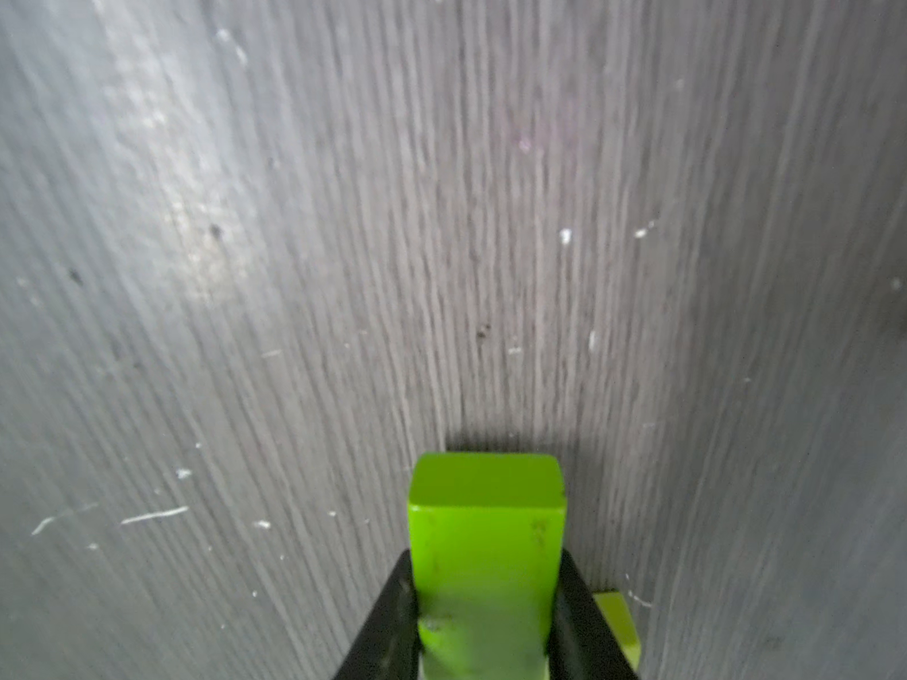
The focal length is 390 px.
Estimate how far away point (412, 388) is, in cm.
8.1
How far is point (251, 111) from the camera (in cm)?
6.0
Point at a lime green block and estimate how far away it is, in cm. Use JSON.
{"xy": [488, 503], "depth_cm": 7.0}
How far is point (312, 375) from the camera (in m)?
0.08
